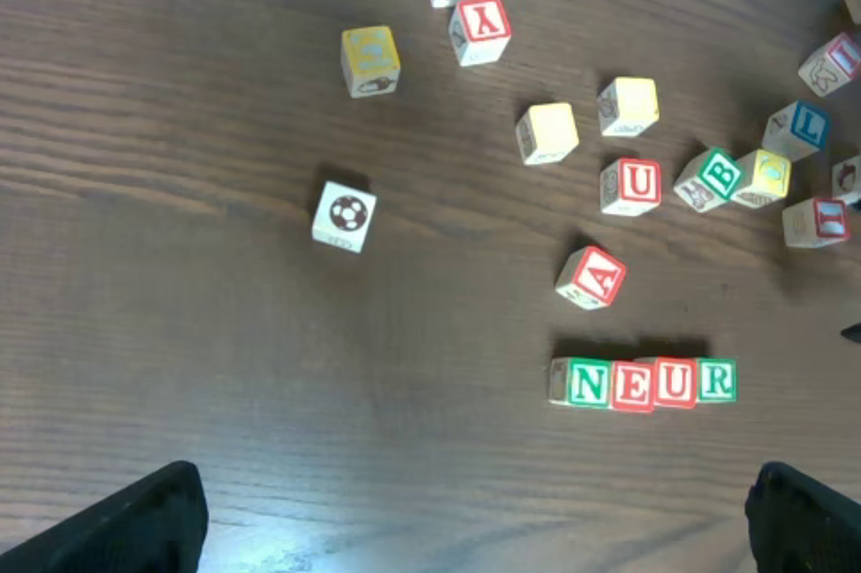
Operator: Do we move right or left to line up with the yellow-faced cube near (370, 59)?
Robot: left
Operator: how far sideways is the patterned cube near (633, 175) from the tool tip
Round it. Write numbers in words.
Robot: right by eleven centimetres
Operator: Guess how far the patterned cube near (633, 175) is from the lens. Round it. Write numbers in words.
Robot: thirty-nine centimetres
